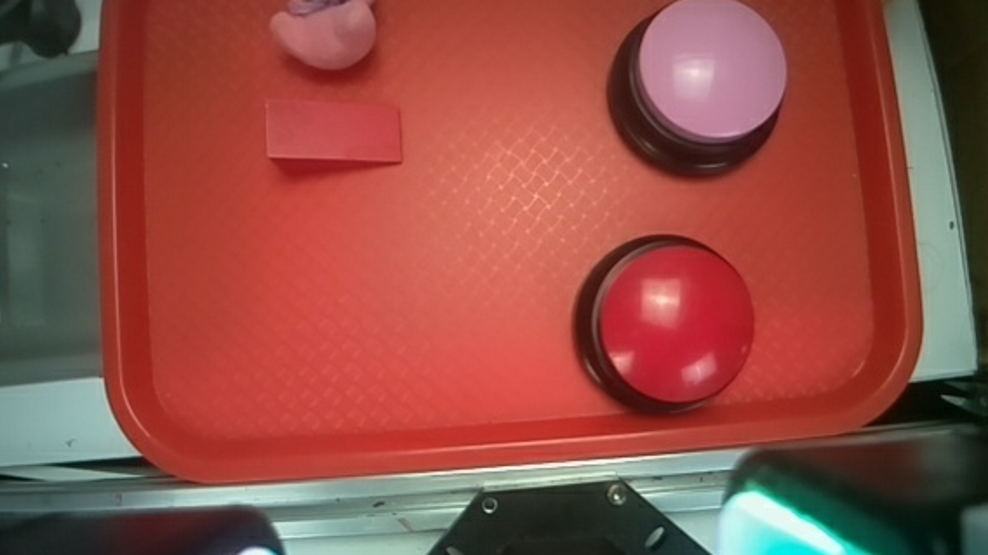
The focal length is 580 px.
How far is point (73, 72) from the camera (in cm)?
30.7
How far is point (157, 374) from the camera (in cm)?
29.6
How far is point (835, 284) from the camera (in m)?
0.306
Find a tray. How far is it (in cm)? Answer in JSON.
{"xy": [157, 414], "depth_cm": 29.3}
